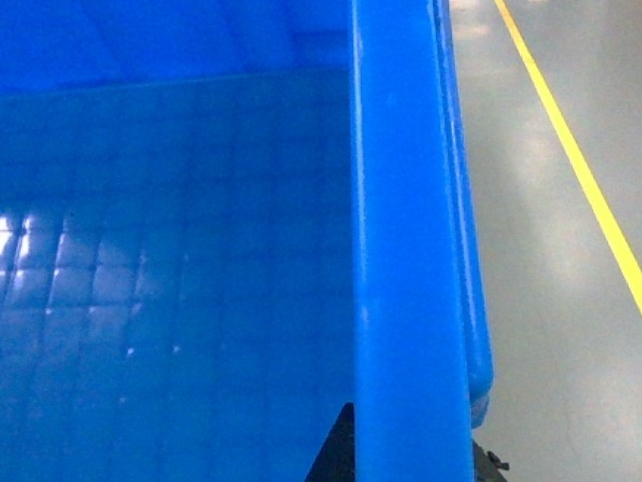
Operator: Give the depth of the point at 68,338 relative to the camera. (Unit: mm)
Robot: 263 mm.
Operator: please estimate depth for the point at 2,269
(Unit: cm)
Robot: 28.8 cm.
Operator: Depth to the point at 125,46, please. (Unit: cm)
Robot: 30.4 cm.
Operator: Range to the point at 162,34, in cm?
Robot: 29.5 cm.
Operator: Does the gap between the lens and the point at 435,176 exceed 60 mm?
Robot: Yes.
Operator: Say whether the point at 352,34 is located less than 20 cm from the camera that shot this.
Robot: Yes.
